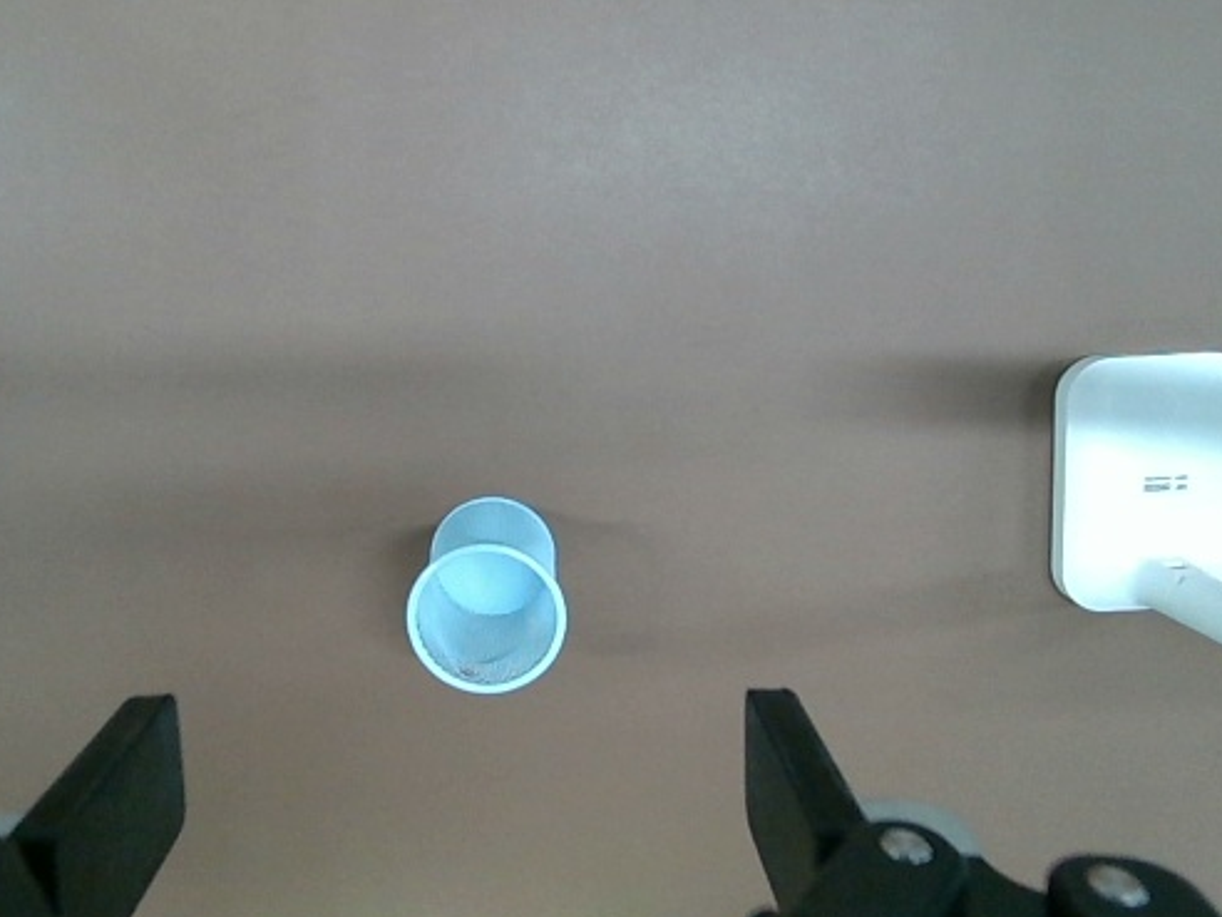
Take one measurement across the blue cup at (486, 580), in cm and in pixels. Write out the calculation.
Actual size ≈ 12.5 cm
Opposite edges: (486, 498), (486, 694)
Size in the image = 694 - 498 = 196 px
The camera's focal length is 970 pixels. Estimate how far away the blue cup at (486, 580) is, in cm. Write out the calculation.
Distance from the camera = focal length × actual size / size in the image = 970 × 12.5 / 196 = 61.9 cm
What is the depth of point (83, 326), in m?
0.619
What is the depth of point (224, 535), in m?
0.638
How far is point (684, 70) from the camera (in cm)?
59.4
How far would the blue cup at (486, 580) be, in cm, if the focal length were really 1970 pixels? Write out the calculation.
Distance from the camera = focal length × actual size / size in the image = 1970 × 12.5 / 196 = 125.6 cm
